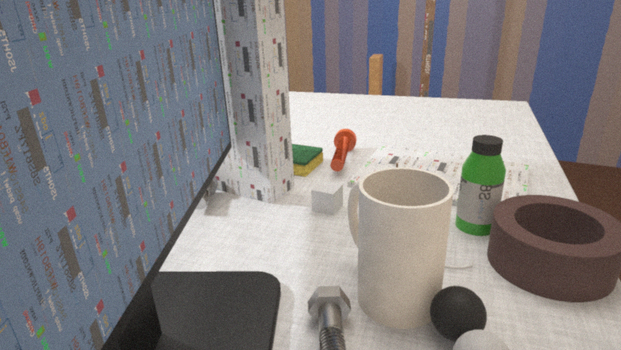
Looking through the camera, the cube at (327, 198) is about 517mm away.
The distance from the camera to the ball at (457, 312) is 315mm.
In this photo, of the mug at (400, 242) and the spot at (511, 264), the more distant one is the spot at (511, 264).
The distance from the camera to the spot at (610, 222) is 397mm.
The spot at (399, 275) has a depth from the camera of 329mm.
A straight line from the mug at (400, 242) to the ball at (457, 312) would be 67mm long.
